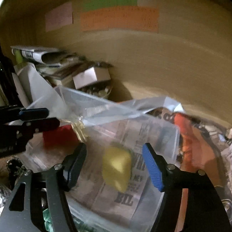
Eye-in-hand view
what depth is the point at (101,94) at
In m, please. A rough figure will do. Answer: 0.26 m
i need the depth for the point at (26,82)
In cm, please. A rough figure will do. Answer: 21 cm
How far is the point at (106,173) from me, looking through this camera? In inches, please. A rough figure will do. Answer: 6 in
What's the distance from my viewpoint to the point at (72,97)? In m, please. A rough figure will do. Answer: 0.24 m
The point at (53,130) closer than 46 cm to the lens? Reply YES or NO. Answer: YES
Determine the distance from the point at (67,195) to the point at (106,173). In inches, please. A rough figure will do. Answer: 3 in
